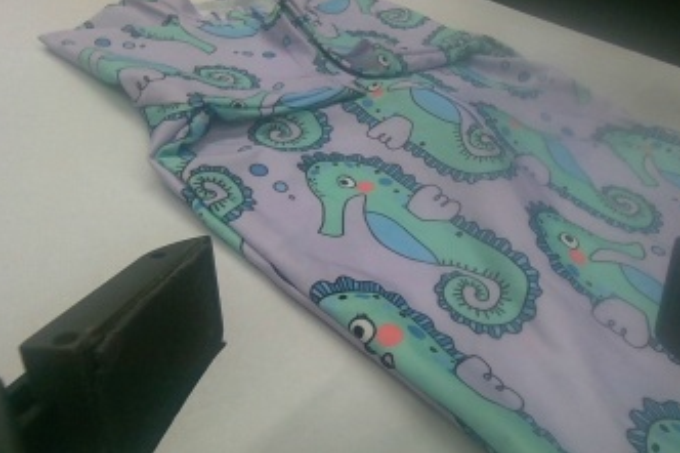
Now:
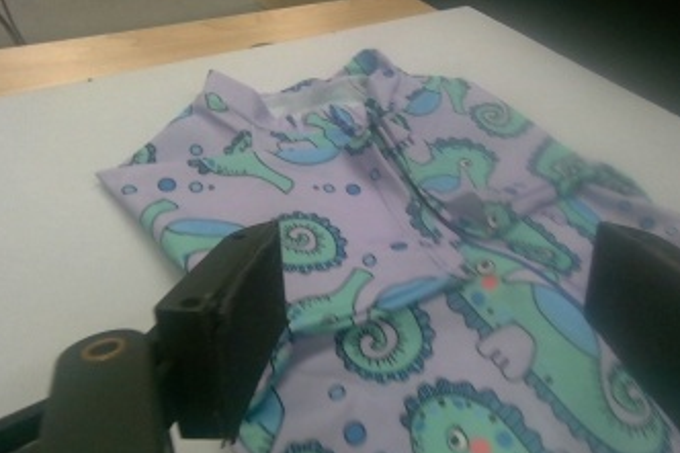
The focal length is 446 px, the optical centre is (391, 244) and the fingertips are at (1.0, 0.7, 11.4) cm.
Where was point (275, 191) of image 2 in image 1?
[199, 52]
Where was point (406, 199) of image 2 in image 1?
[313, 55]
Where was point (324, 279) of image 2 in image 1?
[238, 93]
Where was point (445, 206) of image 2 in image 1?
[345, 57]
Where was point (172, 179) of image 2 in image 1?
[107, 39]
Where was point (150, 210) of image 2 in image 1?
[86, 50]
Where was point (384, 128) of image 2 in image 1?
[291, 3]
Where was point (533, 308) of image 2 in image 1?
[411, 103]
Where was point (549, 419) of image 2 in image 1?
[422, 166]
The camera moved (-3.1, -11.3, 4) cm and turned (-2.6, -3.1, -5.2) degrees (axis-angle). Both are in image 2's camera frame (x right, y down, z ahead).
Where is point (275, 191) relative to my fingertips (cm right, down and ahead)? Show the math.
Same point in image 1: (199, 52)
Lens distortion: small
Corrected for the turn = (199, 52) rotated by (2.6, 3.1, 5.2) degrees = (242, 16)
Disparity in y = 16 - 191 = -175 px
Pixels from centre = 16 - 244 = -228 px
Depth = (focal length · move down - pixels from centre · move ahead) / disparity = (446 · (-11.3) - (-228) · 4) / (-175) = (-5039.8 - (-912)) / (-175) = -4127.8 / (-175) = 23.6 cm
Right of the camera = (x - centre x) · depth / focal length = (275 - 391) · 23.6 / 446 = -6.1 cm
Down from the camera = (y - centre y) · depth / focal length = (191 - 244) · 23.6 / 446 = -2.8 cm
Offset = (right, down, depth) - fingertips = (-6.1, -2.8, 23.6) - (1.0, 0.7, 11.4) = (-7.1, -3.5, 12.2) cm
Between the fingers? no
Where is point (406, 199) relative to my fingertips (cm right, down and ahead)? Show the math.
Same point in image 1: (313, 55)
Lens distortion: small
Corrected for the turn = (313, 55) rotated by (2.6, 3.1, 5.2) degrees = (355, 27)
Disparity in y = 27 - 199 = -172 px
Pixels from centre = 27 - 244 = -217 px
Depth = (focal length · move down - pixels from centre · move ahead) / disparity = (446 · (-11.3) - (-217) · 4) / (-172) = (-5039.8 - (-868)) / (-172) = -4171.8 / (-172) = 24.3 cm
Right of the camera = (x - centre x) · depth / focal length = (406 - 391) · 24.3 / 446 = 0.8 cm
Down from the camera = (y - centre y) · depth / focal length = (199 - 244) · 24.3 / 446 = -2.5 cm
Offset = (right, down, depth) - fingertips = (0.8, -2.5, 24.3) - (1.0, 0.7, 11.4) = (-0.2, -3.2, 12.9) cm
Between the fingers? no
